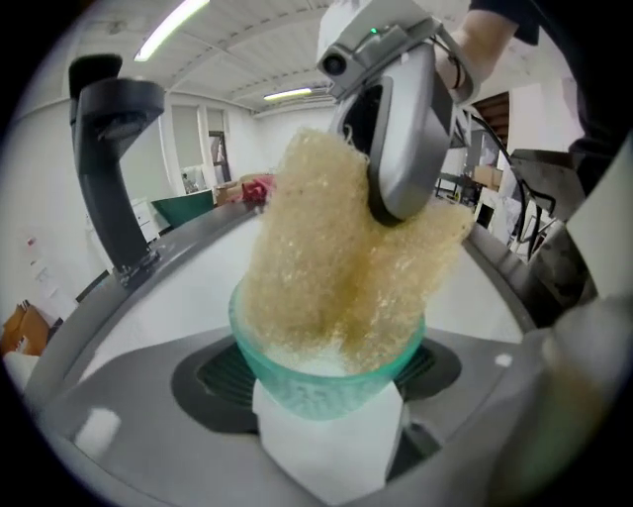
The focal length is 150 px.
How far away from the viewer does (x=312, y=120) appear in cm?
354.6

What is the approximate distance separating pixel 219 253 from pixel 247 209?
4.42 inches

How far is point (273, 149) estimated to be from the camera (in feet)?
13.943

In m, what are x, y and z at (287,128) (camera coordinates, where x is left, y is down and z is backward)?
(0.972, -3.788, -3.810)

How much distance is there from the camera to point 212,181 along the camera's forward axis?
10.140 feet

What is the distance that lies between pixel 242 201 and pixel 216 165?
4.579m

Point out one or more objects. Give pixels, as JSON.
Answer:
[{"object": "coarse beige scrubbing sponge", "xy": [331, 248]}, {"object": "translucent teal cup", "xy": [327, 368]}]

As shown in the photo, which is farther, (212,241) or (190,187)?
(190,187)

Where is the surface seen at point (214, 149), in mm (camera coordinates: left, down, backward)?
(2781, -2706, -3033)

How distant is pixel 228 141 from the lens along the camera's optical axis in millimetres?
3235

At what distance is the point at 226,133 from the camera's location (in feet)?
10.101

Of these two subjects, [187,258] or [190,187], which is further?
[190,187]

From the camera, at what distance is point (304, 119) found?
11.735 feet

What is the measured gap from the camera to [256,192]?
10.20 inches

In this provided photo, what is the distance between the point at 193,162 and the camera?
251.7cm

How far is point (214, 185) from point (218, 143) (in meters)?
1.286

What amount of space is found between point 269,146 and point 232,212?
544.7 centimetres
